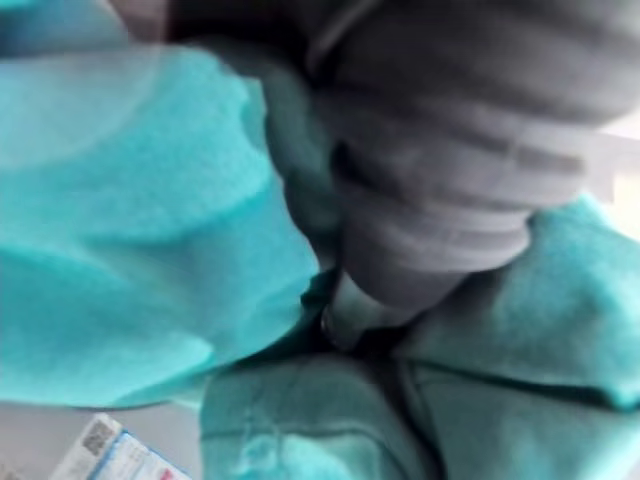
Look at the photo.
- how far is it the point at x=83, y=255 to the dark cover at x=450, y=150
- That's roughly 7.6 centimeters.
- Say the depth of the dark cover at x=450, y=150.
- 5.3 centimeters, roughly.
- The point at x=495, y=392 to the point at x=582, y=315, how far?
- I'd say 2.4 centimeters.
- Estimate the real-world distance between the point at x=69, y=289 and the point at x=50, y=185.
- roughly 2.3 centimeters
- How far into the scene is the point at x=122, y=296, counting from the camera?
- Its depth is about 6.8 centimeters.
